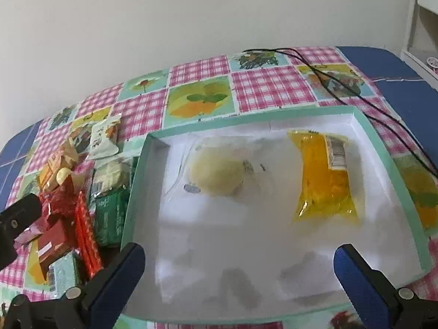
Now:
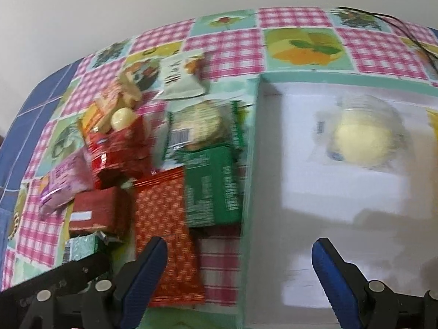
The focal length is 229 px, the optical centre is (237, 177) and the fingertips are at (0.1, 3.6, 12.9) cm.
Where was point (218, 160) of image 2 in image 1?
[113, 202]
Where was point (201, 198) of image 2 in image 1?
[102, 228]
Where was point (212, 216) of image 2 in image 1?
[106, 239]
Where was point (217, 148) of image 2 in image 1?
[115, 194]
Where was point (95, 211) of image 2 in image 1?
[46, 242]
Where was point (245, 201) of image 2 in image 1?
[124, 228]
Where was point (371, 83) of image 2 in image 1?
[243, 121]
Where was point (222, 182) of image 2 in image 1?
[115, 216]
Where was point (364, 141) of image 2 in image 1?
[203, 174]
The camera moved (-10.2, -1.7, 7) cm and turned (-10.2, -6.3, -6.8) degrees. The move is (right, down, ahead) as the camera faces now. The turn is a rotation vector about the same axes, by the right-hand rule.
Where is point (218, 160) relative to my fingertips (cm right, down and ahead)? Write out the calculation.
In image 1: (113, 202)
Lens distortion: too large to triangulate
Depth by eye ~ 18.6 cm
Right of the camera = (x - centre x) * depth / focal length = (218 - 237) * 18.6 / 229 = -1.5 cm
Down from the camera = (y - centre y) * depth / focal length = (160 - 177) * 18.6 / 229 = -1.4 cm
Offset = (right, down, depth) - fingertips = (-1.5, -1.4, 18.6) - (0.1, 3.6, 12.9) = (-1.6, -5.0, 5.7) cm
If I closed now, would that point be between the fingertips? no
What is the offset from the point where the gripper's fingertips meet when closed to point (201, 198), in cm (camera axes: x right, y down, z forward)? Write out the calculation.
In image 1: (102, 228)
Lens distortion: too large to triangulate
Depth by eye ~ 17.3 cm
Right of the camera = (x - centre x) * depth / focal length = (201 - 237) * 17.3 / 229 = -2.7 cm
Down from the camera = (y - centre y) * depth / focal length = (198 - 177) * 17.3 / 229 = 1.6 cm
Offset = (right, down, depth) - fingertips = (-2.7, 1.6, 17.3) - (0.1, 3.6, 12.9) = (-2.8, -2.0, 4.4) cm
If I closed now, would that point be between the fingertips? no
